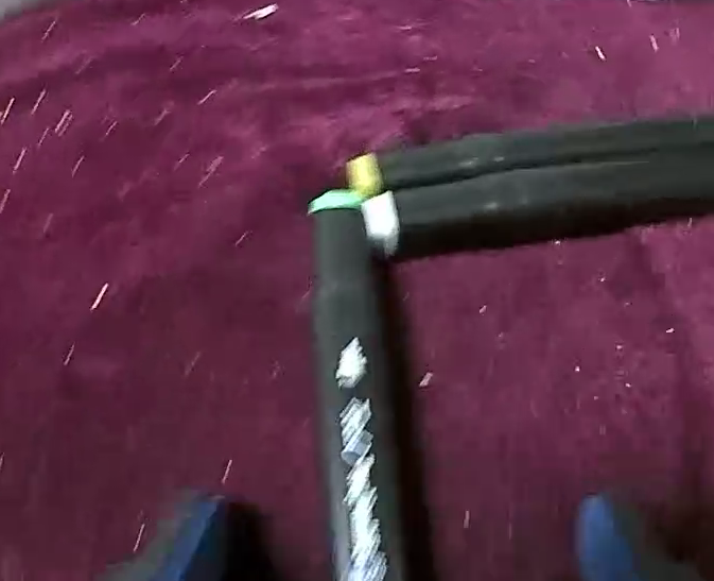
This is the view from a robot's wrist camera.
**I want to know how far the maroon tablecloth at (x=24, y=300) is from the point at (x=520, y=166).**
127 mm

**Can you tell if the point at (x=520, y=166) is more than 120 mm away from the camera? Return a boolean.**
true

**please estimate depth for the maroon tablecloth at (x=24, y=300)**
151 mm

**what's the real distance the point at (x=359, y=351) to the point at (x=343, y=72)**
108 mm

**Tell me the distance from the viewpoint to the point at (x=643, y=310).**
137 mm

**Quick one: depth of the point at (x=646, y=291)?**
139 mm

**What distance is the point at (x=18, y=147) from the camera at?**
188 mm

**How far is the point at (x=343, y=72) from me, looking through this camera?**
195 mm

